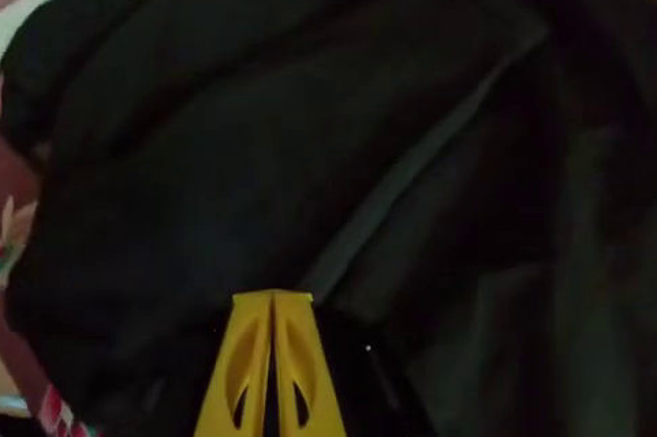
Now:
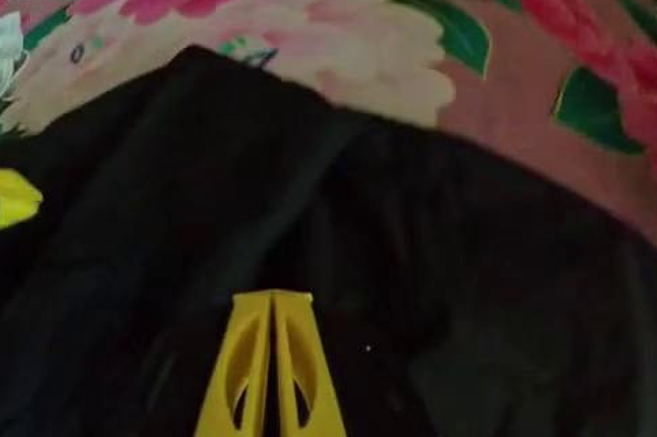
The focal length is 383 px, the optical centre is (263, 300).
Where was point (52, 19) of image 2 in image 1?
out of view
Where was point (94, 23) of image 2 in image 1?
out of view
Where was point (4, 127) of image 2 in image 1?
out of view
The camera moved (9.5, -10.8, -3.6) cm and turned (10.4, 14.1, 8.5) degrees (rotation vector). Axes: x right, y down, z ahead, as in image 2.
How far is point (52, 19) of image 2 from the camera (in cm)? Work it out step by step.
Match in image 1: out of view, so can't triangulate
Depth: about 62.5 cm
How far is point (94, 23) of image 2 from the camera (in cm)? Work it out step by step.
Match in image 1: out of view, so can't triangulate
Depth: about 56.8 cm
